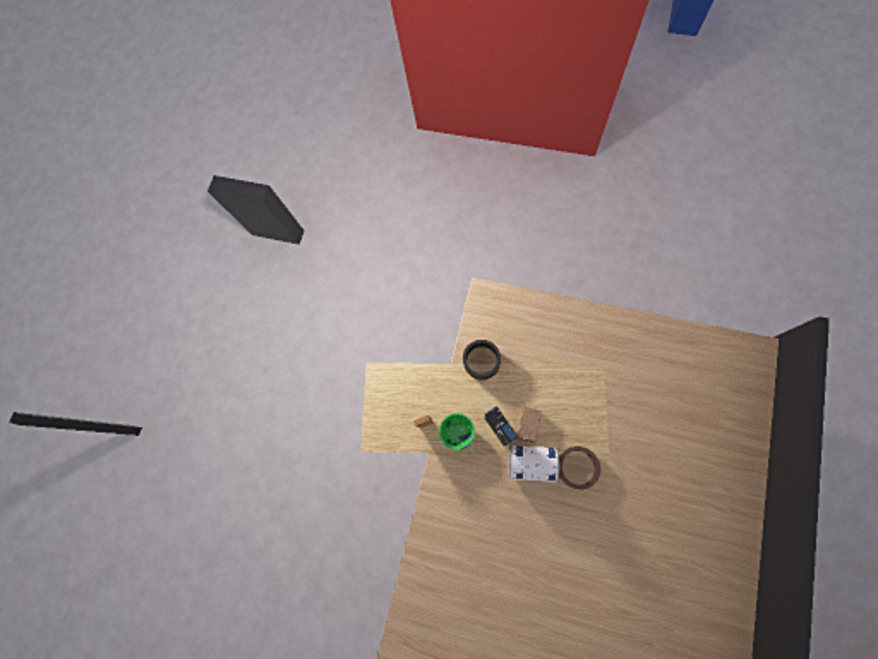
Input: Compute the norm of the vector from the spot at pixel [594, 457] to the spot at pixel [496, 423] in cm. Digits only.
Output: 26
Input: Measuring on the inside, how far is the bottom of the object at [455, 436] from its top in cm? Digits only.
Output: 4
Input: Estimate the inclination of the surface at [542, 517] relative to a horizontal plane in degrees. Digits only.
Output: 0
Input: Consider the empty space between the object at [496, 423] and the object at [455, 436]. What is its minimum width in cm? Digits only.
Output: 3
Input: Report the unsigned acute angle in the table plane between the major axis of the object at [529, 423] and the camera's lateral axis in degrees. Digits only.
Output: 75
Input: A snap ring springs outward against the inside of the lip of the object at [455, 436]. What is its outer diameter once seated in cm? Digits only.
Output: 8
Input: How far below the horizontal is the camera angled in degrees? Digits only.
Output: 74
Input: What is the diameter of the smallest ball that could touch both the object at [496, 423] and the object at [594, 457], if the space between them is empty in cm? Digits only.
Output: 11
